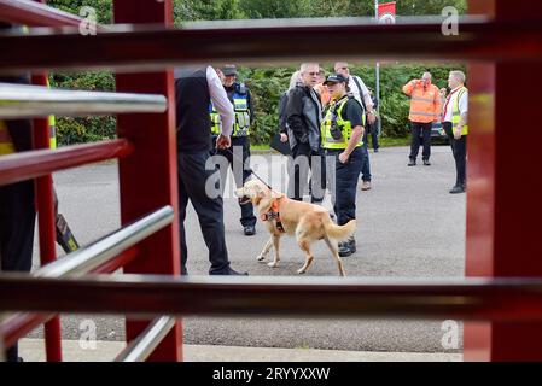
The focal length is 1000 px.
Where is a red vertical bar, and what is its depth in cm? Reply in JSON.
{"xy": [47, 228], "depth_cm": 450.3}
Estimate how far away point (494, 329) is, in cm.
400.7
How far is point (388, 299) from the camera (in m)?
3.55
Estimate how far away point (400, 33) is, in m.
3.58
